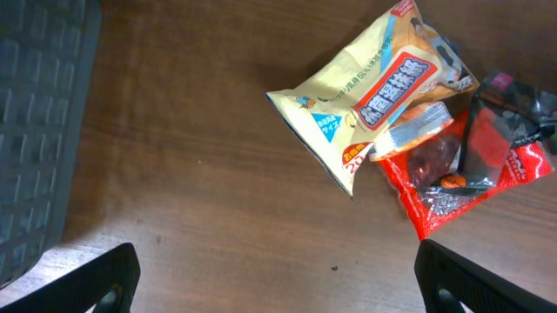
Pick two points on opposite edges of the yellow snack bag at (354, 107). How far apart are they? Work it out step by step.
Real size ≈ 17.6 cm
Opposite edges: (306, 146), (440, 39)
Size in the image = √((440 - 306)² + (146 - 39)²) = 171 px
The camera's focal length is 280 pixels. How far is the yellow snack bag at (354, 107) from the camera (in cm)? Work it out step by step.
Distance from the camera = focal length · real size / size in the image = 280 · 17.6 / 171 = 28.8 cm
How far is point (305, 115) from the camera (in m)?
0.271
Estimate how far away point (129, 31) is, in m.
0.330
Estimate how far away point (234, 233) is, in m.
0.340
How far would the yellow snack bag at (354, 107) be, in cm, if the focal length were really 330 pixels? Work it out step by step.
Distance from the camera = focal length · real size / size in the image = 330 · 17.6 / 171 = 34.0 cm
